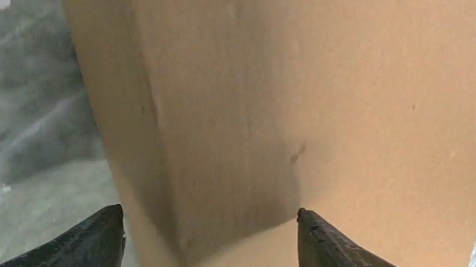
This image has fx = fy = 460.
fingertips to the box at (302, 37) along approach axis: 2.6 cm
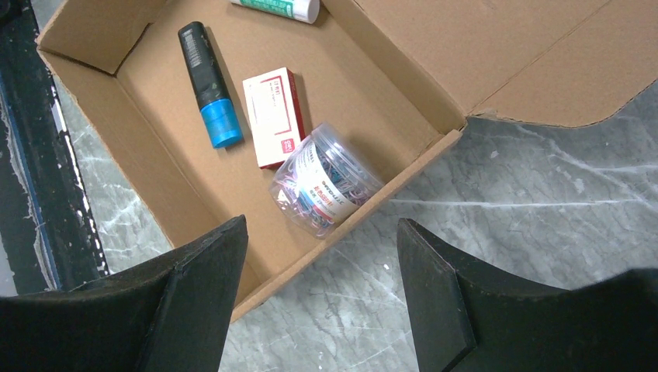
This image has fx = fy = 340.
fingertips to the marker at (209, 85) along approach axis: 14.7 cm
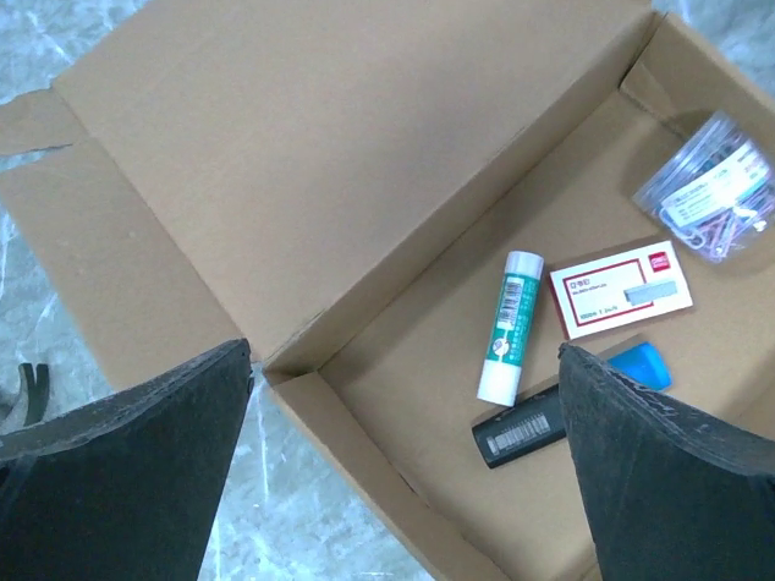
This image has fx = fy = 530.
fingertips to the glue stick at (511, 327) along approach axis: 7.9 cm
